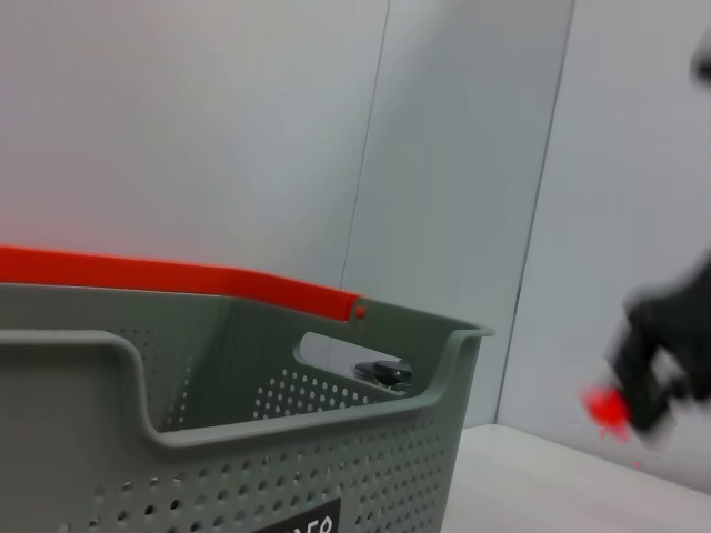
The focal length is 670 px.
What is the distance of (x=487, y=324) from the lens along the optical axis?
939 millimetres

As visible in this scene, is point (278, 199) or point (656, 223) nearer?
point (278, 199)

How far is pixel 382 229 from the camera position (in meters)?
0.734

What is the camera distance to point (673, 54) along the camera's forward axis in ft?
2.860

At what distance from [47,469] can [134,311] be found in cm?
30.3

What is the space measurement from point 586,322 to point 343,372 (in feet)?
1.276

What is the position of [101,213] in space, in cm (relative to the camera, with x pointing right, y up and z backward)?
(-18.0, 4.2, -49.6)

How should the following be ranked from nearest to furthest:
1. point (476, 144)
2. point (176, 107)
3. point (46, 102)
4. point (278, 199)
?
point (46, 102)
point (176, 107)
point (278, 199)
point (476, 144)

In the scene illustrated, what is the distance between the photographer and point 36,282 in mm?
451

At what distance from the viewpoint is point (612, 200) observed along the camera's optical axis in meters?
0.914

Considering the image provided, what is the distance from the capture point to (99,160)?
19.18 inches

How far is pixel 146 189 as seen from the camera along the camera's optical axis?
0.519 meters

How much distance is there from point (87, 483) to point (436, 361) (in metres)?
0.276

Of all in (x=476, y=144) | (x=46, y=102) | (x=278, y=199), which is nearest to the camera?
(x=46, y=102)

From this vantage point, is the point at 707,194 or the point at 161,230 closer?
the point at 161,230

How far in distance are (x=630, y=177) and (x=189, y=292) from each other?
0.632 meters

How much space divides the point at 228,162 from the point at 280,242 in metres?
0.096

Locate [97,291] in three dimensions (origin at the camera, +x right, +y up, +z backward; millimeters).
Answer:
(-178, -14, -481)

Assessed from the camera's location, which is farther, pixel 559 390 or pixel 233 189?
pixel 559 390

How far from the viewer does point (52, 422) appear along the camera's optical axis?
0.208m

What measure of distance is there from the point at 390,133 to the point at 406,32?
0.337 ft

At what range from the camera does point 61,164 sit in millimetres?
468

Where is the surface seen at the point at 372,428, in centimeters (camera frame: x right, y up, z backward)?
(1.2, -7.6, -32.8)
